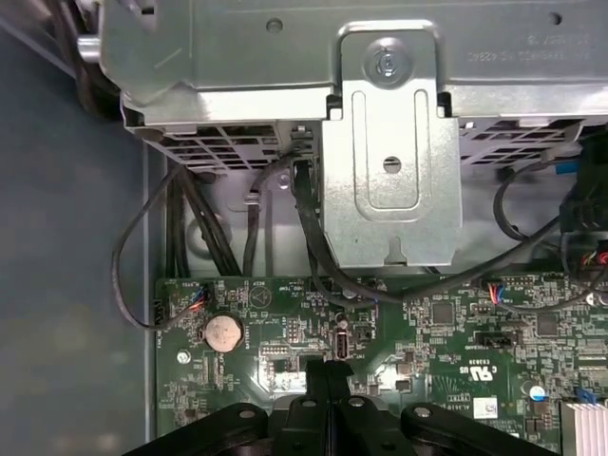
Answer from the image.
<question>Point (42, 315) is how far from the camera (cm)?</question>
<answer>12.7 cm.</answer>
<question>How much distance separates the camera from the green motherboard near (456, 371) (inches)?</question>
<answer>8.2 in.</answer>
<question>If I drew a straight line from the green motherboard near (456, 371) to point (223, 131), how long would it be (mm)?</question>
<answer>177 mm.</answer>
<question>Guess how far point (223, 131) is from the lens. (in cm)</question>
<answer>14.9 cm.</answer>
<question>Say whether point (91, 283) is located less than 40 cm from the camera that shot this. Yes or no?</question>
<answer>Yes.</answer>
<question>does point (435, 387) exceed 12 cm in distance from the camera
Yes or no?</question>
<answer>Yes.</answer>
